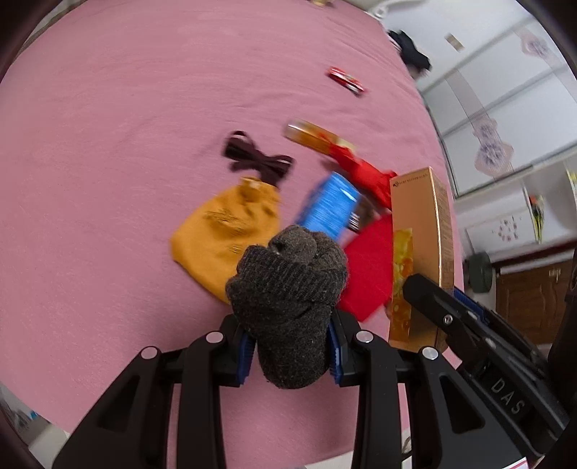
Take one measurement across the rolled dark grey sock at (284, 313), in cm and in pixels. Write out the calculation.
Physical span ≈ 4.4 cm
Opposite edges: (246, 332), (345, 283)
Span in pixels = sqrt((345 - 246)^2 + (332 - 283)^2) = 110 px
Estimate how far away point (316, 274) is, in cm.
8.0
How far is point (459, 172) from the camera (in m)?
1.304
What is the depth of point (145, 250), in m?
0.212
